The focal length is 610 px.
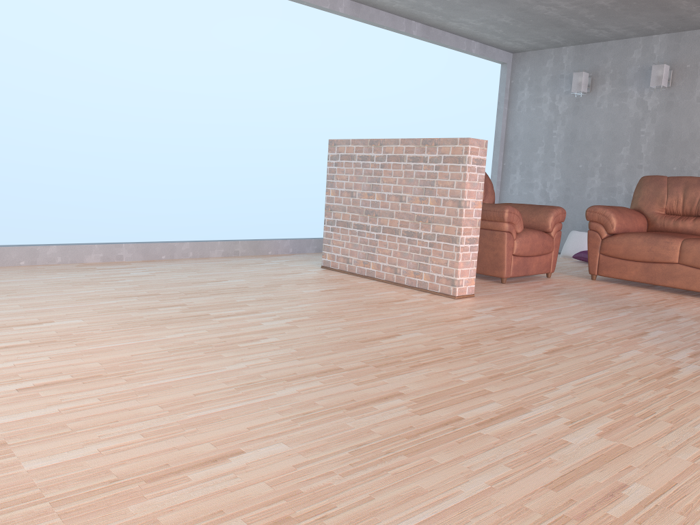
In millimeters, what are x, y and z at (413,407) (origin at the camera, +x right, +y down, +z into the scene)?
(214, 487, 2032)

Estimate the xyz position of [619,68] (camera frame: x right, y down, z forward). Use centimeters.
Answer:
(301, -216, 677)

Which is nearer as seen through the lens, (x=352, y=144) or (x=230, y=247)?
(x=352, y=144)

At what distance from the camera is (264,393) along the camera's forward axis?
2078 millimetres

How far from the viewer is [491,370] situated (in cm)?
250

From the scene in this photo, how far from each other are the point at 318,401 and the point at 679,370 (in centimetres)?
169

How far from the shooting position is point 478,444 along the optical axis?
69.7 inches

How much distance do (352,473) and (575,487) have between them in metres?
0.57

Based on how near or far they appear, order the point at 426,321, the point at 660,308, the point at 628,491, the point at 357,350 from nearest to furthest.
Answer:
1. the point at 628,491
2. the point at 357,350
3. the point at 426,321
4. the point at 660,308

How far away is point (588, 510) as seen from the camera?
1.44 metres

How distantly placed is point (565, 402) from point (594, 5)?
4.69 metres

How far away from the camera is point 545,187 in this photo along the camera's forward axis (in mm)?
7509

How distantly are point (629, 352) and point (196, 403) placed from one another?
2090mm

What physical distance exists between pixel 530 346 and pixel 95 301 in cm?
231

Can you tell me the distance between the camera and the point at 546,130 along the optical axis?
24.5 ft

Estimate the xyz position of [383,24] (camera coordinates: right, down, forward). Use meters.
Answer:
(0.35, -2.45, 6.23)

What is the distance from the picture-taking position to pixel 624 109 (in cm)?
675

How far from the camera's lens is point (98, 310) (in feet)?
10.2

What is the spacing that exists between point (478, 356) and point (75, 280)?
8.58 ft

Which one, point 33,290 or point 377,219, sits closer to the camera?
point 33,290

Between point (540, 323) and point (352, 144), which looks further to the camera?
point (352, 144)

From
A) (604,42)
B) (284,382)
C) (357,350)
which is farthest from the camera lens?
(604,42)

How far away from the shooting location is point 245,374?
89.2 inches
